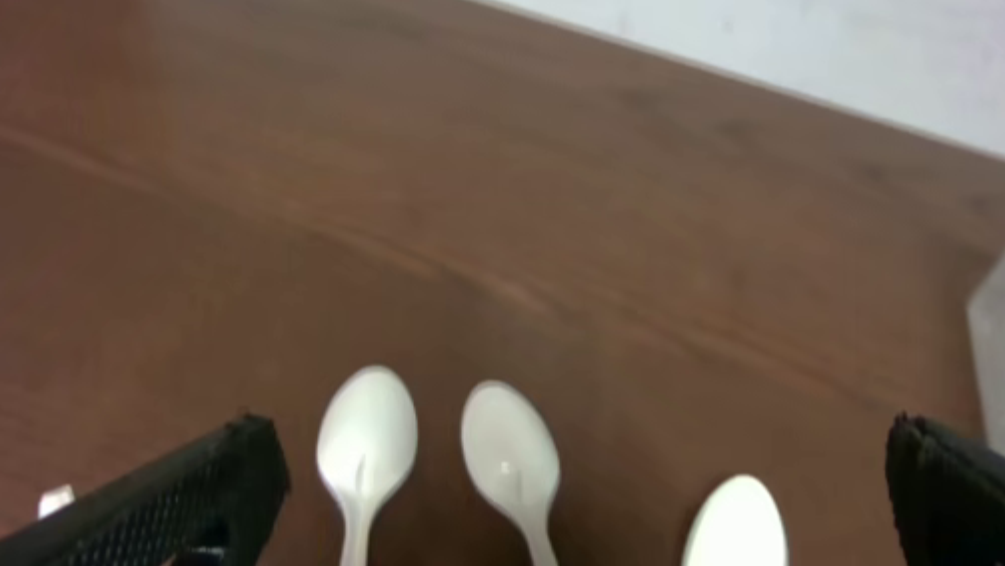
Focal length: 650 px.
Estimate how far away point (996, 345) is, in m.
0.360
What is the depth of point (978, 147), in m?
0.584
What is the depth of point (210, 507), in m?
0.079
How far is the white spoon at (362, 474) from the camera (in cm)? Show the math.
Physical span ≈ 3.1 cm
Edges: (320, 474), (406, 474)
Span in pixels = 406 - 320 = 86 px
Depth = focal length · physical span / span in pixels = 650 · 3.1 / 86 = 23.4 cm
